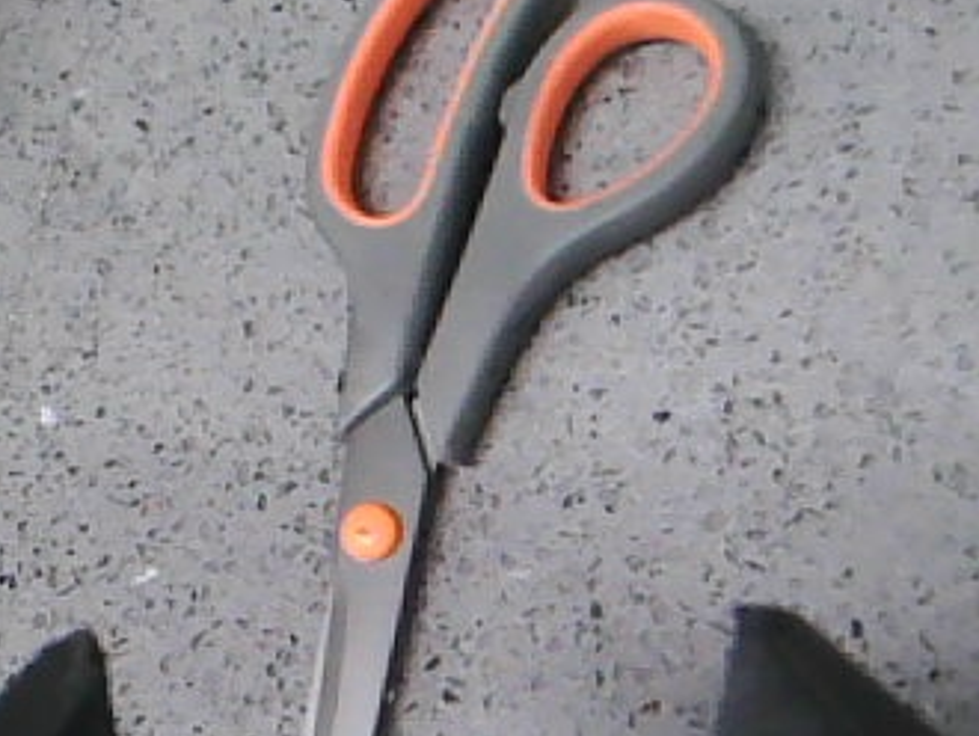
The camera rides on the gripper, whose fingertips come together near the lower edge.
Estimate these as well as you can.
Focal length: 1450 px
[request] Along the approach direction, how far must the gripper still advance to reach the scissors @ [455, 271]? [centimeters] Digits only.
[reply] 14.5
